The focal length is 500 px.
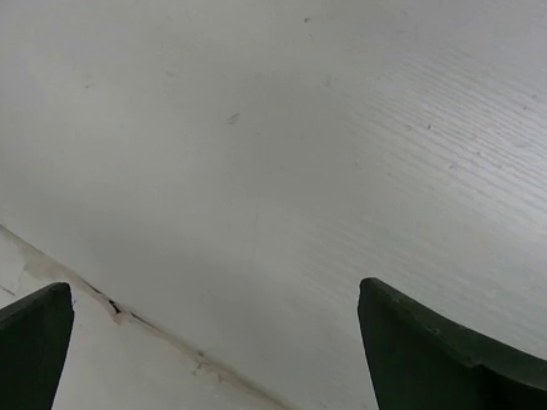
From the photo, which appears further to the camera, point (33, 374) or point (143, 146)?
point (143, 146)

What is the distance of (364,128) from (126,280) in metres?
0.144

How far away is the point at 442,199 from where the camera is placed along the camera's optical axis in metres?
0.237

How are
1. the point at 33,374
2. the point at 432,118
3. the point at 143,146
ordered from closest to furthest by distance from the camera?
the point at 33,374 → the point at 432,118 → the point at 143,146

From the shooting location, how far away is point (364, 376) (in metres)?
0.237

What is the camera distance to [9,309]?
112mm

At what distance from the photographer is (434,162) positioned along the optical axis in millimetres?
238

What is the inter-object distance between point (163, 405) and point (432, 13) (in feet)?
0.766

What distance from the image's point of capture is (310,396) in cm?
24.0

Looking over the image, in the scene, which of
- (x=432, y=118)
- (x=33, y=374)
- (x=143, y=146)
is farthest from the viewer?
(x=143, y=146)

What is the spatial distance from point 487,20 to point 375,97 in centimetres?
6.0

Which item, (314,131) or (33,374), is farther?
(314,131)

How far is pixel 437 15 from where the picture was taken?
0.792 feet

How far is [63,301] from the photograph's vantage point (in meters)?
0.136

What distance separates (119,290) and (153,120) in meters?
0.092

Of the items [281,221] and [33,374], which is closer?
[33,374]

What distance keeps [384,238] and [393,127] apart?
5.3cm

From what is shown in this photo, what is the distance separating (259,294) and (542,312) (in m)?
0.128

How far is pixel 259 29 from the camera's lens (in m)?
0.254

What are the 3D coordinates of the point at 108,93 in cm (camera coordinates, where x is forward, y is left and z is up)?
(26.5, 9.0, 6.1)

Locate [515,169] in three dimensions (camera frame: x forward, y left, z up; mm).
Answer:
(233, -108, 16)

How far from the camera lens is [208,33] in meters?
0.258

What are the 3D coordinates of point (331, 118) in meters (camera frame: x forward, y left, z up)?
(0.246, -0.028, 0.042)
